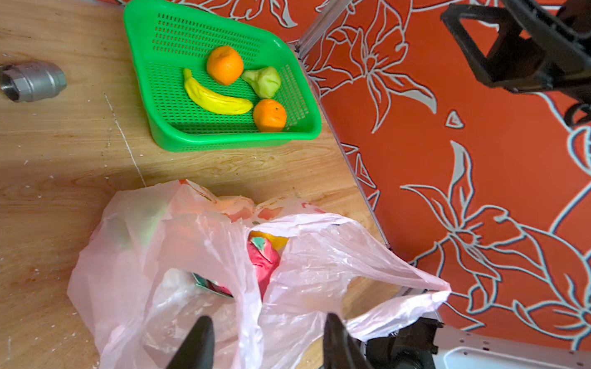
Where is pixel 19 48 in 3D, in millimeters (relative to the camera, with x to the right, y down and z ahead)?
(-410, -188, 361)

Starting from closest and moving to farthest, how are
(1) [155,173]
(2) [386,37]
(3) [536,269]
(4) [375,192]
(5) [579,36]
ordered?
(5) [579,36], (1) [155,173], (3) [536,269], (2) [386,37], (4) [375,192]

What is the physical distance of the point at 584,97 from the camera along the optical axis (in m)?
0.248

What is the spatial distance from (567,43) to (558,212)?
52.1 cm

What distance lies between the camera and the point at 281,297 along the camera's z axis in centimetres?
34.2

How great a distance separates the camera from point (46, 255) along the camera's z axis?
12.03 inches

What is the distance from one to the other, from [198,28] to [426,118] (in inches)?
22.50

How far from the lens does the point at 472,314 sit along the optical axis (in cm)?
74.8

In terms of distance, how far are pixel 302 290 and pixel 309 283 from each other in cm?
1.1

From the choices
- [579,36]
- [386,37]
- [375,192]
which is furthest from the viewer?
[375,192]

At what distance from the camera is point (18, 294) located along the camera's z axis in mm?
279

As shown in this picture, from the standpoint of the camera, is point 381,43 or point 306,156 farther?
point 381,43

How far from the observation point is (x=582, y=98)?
0.250 meters

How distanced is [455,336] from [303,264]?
27.0 centimetres

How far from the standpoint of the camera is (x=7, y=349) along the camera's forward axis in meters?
0.261

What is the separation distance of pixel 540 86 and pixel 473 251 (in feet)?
1.716

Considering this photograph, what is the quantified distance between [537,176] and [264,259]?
0.588 metres

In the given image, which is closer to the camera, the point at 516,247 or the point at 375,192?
the point at 516,247

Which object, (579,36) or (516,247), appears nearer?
(579,36)

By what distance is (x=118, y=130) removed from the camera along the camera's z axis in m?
0.416

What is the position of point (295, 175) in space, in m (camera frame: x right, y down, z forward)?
(-0.003, -0.020, 0.651)

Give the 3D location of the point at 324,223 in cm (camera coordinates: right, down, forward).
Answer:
(3.2, 4.2, 33.3)

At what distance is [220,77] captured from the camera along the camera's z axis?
1.874ft
